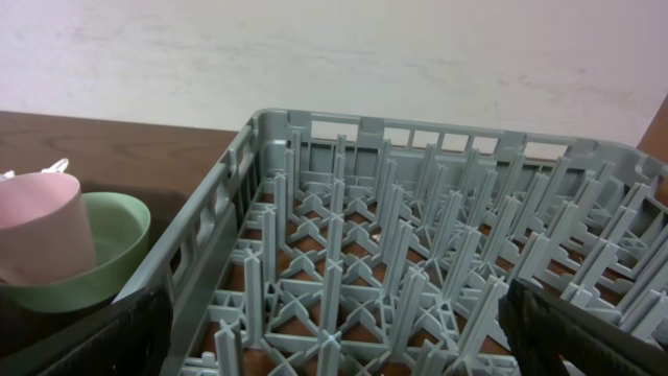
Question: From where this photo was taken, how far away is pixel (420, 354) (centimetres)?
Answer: 24.5 cm from the camera.

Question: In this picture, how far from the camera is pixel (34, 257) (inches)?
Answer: Somewhere near 9.4 in.

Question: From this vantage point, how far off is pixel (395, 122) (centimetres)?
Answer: Approximately 44.2 cm.

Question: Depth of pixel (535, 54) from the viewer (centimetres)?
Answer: Roughly 53.2 cm from the viewpoint.

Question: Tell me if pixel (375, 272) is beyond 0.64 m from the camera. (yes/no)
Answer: no

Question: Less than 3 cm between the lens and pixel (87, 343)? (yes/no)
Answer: no

